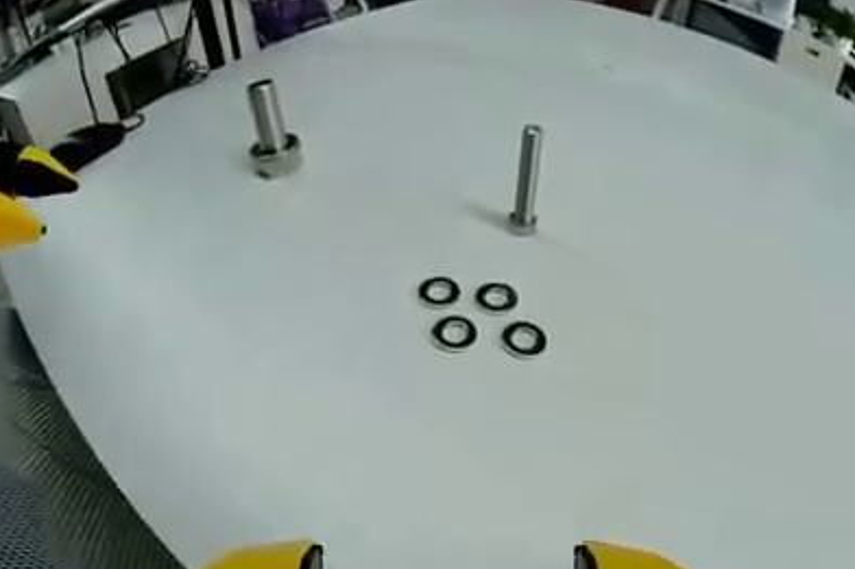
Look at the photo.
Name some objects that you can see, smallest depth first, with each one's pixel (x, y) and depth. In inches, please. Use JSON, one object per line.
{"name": "black metal washer", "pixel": [454, 334], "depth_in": 8.0}
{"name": "black metal washer", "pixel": [496, 297], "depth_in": 8.5}
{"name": "black metal washer", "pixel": [435, 291], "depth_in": 8.7}
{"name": "silver metal bolt", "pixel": [522, 219], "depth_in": 9.5}
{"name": "silver metal bolt", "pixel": [275, 153], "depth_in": 11.4}

